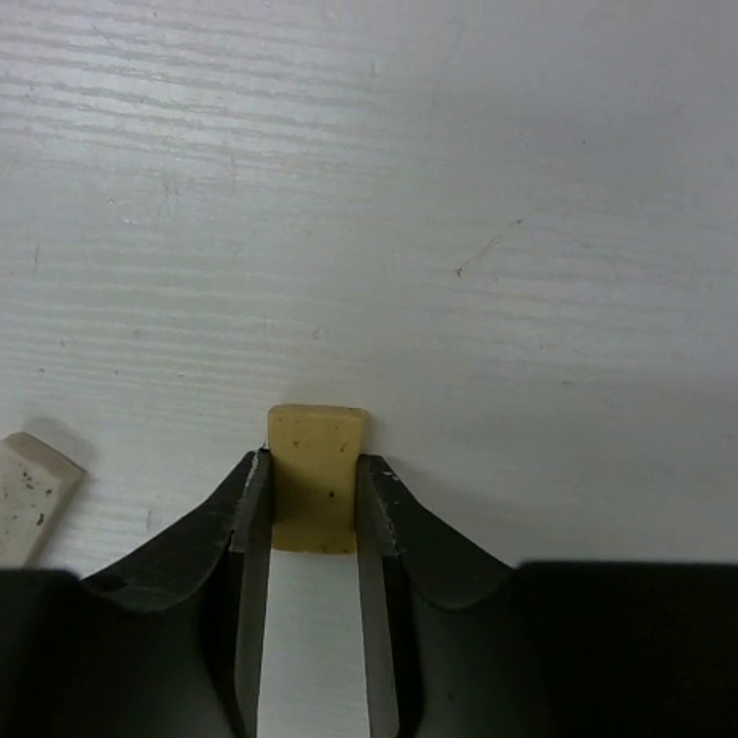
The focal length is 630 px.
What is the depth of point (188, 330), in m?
0.151
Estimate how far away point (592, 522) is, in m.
0.151
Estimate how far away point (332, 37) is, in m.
0.139
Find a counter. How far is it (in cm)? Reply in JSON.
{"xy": [478, 192], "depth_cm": 14.2}
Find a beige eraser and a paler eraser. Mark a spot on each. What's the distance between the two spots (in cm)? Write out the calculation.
Beige eraser: at (317, 439), depth ≈ 14.3 cm
Paler eraser: at (10, 499), depth ≈ 15.1 cm
Gap in the image plane ≈ 7.6 cm
Depth gap = 15.1 − 14.3 = 0.8 cm
Straight-line distance = √(gap in the image plane² + depth gap²) = √(7.6² + 0.8²) = 7.6 cm
